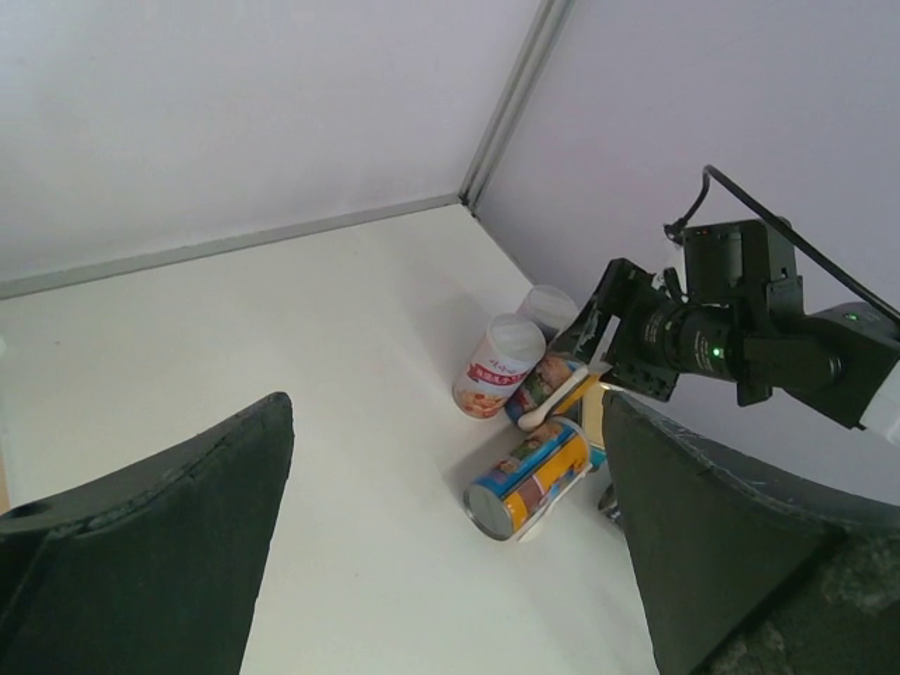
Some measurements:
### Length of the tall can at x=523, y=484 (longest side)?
149 mm

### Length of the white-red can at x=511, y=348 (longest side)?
134 mm

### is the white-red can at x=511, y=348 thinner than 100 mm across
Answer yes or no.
yes

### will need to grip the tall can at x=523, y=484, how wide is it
65 mm

